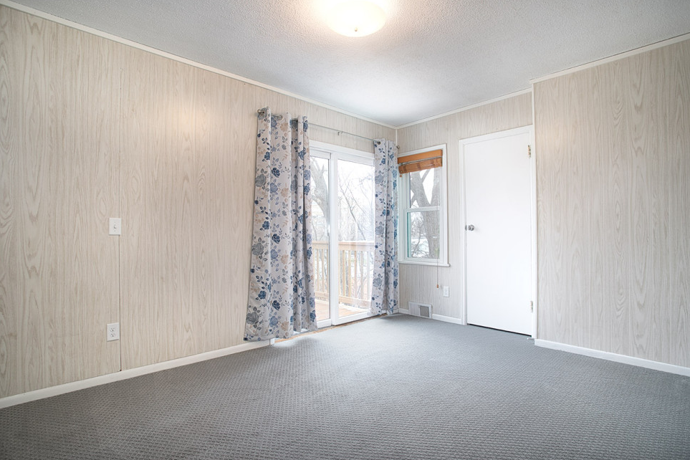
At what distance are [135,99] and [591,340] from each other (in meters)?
3.96

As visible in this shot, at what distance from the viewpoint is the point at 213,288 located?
3.04 meters

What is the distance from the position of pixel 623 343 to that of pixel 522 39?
7.86 feet

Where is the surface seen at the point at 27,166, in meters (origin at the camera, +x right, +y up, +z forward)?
(-1.90, 0.38, 2.21)

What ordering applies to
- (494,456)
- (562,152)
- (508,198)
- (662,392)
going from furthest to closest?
1. (508,198)
2. (562,152)
3. (662,392)
4. (494,456)

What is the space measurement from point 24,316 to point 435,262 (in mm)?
3675

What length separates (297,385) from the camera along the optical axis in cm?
246

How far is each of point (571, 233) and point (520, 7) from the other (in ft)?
6.00

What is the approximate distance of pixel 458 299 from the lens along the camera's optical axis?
13.6ft

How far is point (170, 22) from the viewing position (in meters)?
2.40

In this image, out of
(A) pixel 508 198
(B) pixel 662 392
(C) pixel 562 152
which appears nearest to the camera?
(B) pixel 662 392

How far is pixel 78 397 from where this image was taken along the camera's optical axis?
226 centimetres

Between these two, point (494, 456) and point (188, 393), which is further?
point (188, 393)

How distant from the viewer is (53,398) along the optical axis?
7.39 ft

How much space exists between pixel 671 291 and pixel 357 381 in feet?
7.60

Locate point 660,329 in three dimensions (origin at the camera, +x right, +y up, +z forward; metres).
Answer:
(2.28, -0.72, 2.71)

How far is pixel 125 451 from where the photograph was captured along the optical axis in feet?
5.65

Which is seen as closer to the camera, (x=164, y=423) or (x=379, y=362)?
(x=164, y=423)

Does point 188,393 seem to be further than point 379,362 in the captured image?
No

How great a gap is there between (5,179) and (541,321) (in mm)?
4047

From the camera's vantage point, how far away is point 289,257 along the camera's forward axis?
3406mm

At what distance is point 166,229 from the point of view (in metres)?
2.78

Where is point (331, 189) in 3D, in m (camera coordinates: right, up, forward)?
(-0.15, 0.44, 4.05)
